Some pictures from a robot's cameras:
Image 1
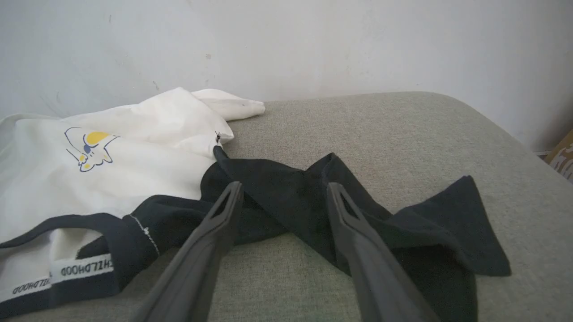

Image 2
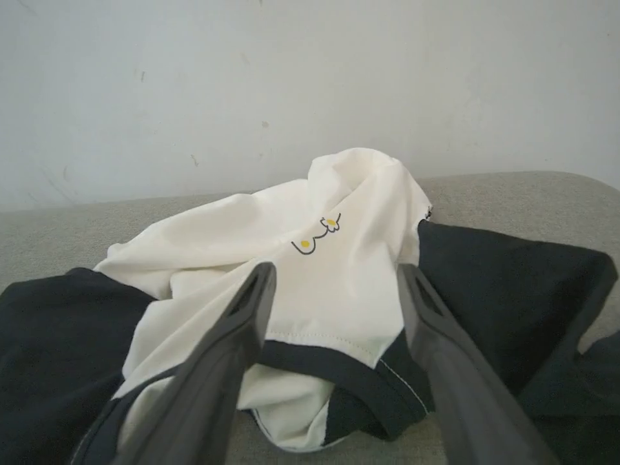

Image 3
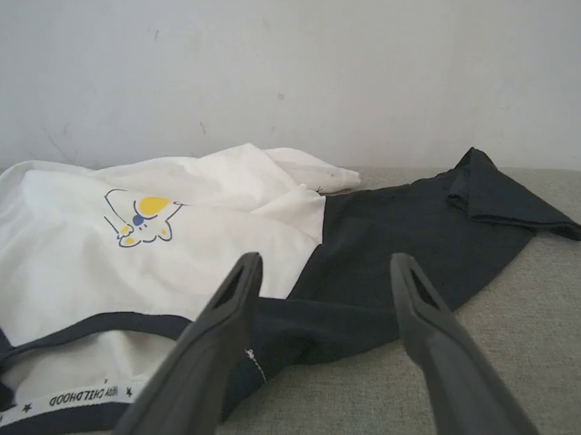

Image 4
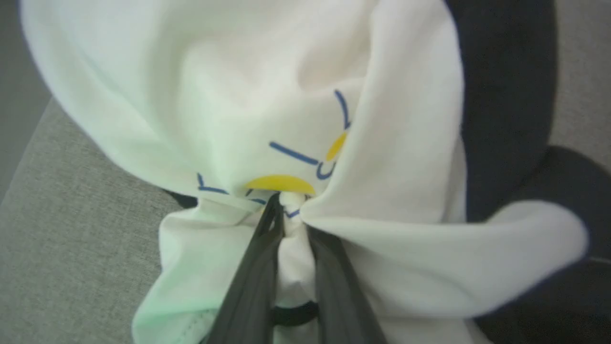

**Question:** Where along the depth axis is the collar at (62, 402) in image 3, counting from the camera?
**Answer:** 189 millimetres

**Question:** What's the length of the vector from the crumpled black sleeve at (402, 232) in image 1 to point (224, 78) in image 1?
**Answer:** 416 millimetres

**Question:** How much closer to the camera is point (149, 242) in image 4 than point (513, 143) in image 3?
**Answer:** 320 millimetres

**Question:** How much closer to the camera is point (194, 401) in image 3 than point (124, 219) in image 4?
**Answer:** 67 millimetres

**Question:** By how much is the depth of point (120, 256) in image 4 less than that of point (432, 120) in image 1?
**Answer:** 161 millimetres

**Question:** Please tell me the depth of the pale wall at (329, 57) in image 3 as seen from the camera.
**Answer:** 423 millimetres

